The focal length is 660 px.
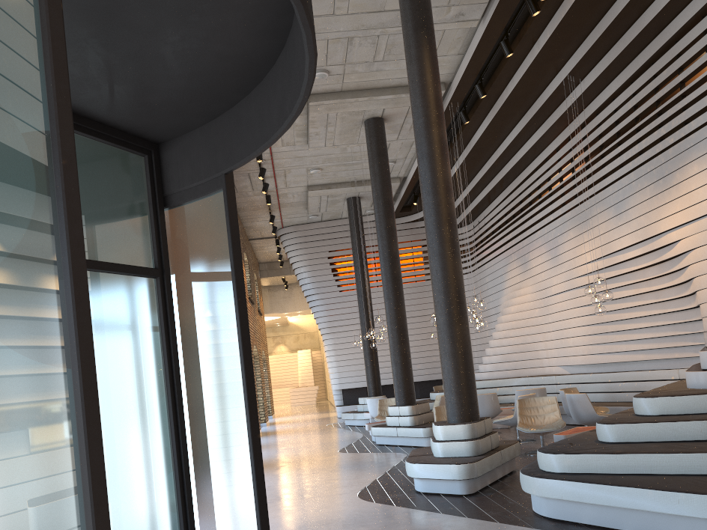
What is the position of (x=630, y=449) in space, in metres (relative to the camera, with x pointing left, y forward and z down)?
(-2.24, 5.27, 1.49)

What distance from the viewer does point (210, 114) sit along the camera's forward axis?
10.7 ft

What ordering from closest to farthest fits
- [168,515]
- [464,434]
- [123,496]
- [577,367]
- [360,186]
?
[123,496], [168,515], [464,434], [577,367], [360,186]

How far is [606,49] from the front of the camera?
9.95 meters

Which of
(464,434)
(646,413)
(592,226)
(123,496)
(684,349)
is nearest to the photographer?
(123,496)

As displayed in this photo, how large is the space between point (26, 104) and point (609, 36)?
9863 mm

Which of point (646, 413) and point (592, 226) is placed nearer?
point (646, 413)

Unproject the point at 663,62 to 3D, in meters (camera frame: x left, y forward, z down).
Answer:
(-4.15, 9.35, -2.68)

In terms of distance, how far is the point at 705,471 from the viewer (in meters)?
4.80

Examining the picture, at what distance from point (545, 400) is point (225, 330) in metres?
7.28

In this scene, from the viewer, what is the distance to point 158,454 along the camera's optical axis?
316 cm

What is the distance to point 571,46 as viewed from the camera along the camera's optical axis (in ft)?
33.2

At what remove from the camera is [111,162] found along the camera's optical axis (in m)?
3.27

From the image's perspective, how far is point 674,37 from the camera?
8978 millimetres

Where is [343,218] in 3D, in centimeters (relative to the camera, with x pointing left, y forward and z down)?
(32, 2065, -142)

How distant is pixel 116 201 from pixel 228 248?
0.58m

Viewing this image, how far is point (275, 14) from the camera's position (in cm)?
249

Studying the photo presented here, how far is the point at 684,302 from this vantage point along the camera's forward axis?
9765 millimetres

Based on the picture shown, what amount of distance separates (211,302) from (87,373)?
8.00 ft

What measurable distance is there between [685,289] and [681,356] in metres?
1.48

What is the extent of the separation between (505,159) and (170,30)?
12849 mm

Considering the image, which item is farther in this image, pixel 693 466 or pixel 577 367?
pixel 577 367
